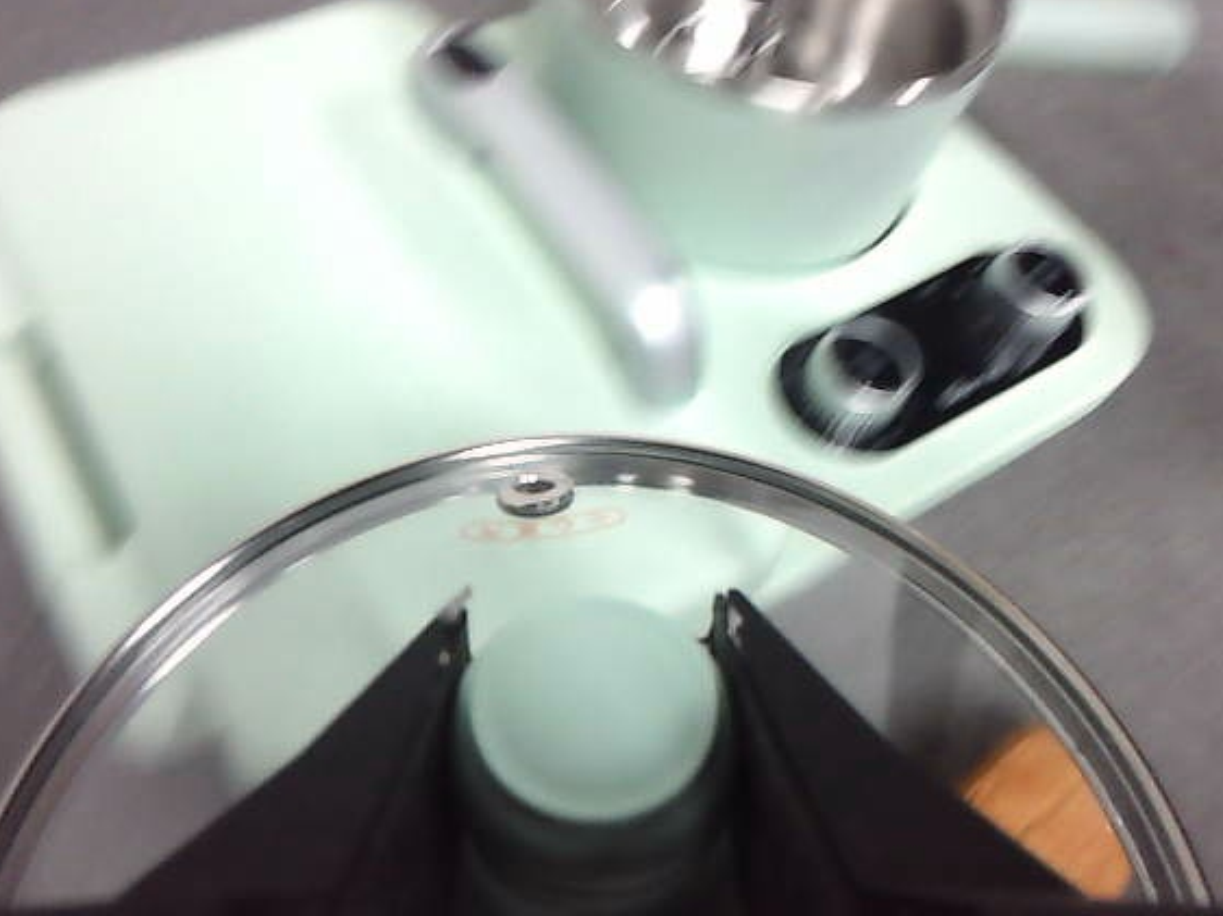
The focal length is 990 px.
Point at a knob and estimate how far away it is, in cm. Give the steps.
Pixel: (865, 370)
Edge pixels: (821, 338), (898, 415)
Size in pixels = sqrt((898 - 821)**2 + (415 - 338)**2) = 109 px
Actual size ~ 3.5 cm
Depth = focal length * actual size / size in pixels = 990 * 3.5 / 109 = 31.8 cm
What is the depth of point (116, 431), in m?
0.267
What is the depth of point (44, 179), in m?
0.308
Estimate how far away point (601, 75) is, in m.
0.309
